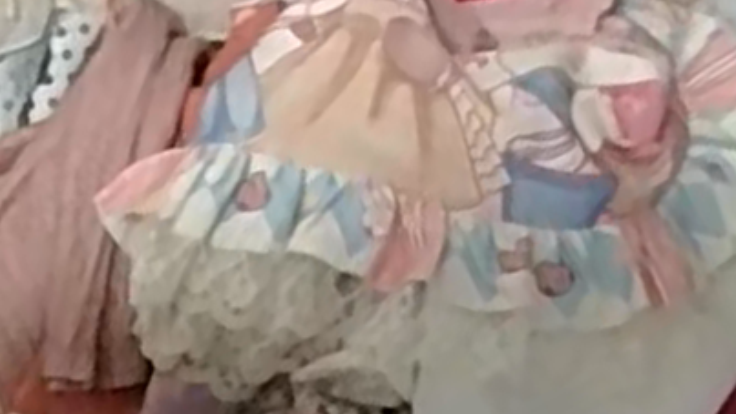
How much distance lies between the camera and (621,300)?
73.1cm

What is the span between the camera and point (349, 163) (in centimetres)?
74.0

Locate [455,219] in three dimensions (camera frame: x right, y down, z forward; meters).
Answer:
(0.048, 0.007, 0.719)

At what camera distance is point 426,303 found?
71.3 centimetres

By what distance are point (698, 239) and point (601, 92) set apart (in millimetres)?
106

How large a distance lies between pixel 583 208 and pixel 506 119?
6.5 cm

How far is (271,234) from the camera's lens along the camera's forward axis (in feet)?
2.372

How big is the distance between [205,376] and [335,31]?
208mm

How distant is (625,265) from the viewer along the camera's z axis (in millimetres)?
734

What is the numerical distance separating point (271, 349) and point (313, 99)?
142 mm

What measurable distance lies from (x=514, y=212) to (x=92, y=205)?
236 mm

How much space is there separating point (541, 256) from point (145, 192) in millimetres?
221

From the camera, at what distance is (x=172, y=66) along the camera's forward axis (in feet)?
2.624

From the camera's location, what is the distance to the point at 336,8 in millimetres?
764

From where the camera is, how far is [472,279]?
28.18 inches

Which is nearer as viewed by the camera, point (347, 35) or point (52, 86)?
point (347, 35)

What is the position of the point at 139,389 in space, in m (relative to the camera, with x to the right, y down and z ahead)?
(-0.130, 0.104, 0.762)

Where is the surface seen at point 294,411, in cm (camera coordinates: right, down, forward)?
(-4.1, 11.6, 75.2)

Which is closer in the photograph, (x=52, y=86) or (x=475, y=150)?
(x=475, y=150)

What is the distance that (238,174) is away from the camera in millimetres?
735
